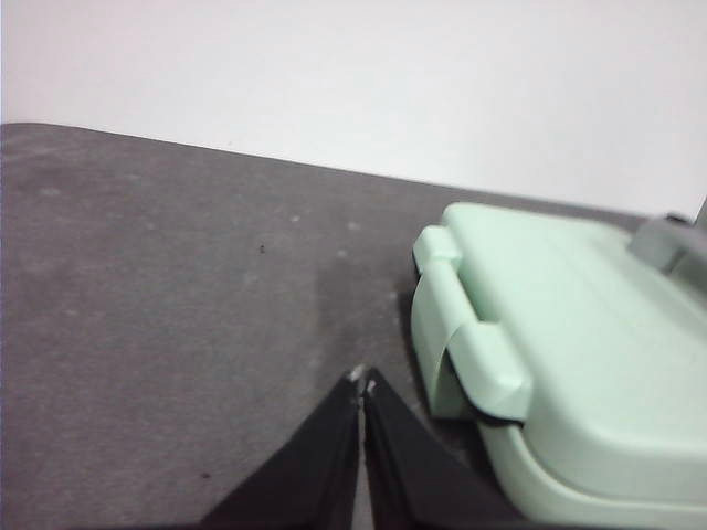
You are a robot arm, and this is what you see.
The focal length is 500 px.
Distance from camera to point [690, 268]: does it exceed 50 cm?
no
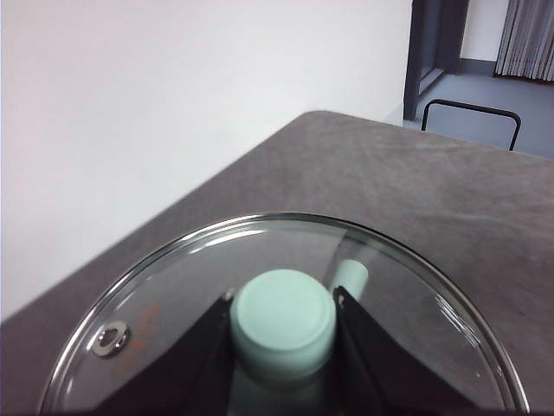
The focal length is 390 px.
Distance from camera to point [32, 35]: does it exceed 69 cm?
no
